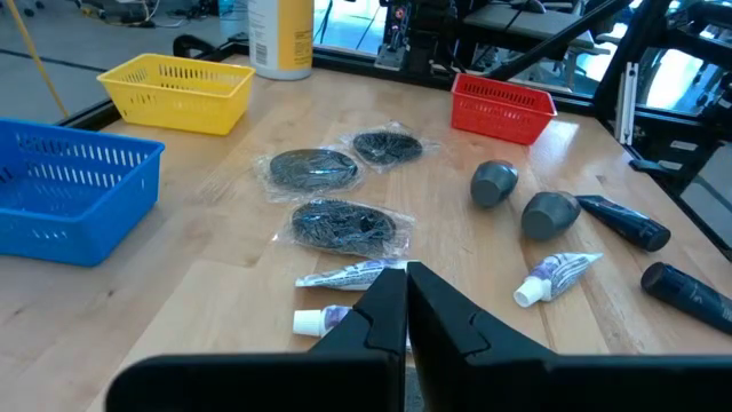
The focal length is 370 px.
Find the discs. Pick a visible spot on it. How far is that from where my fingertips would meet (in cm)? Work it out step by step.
Where the fingertips would meet: pixel (403, 274), depth ≈ 11.0 cm
Discs: pixel (343, 223), depth ≈ 35.2 cm
Ahead = object depth - fingertip depth = 35.2 - 11.0 = 24.2 cm
Right of the fingertips ≈ -3.4 cm
Down from the fingertips ≈ -0.6 cm
Distance = √(ahead² + right² + down²) = √(24.2² + (-3.4)² + (-0.6)²) = 24.4 cm
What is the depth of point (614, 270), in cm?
35.3
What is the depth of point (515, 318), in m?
0.291
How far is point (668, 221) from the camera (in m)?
0.439
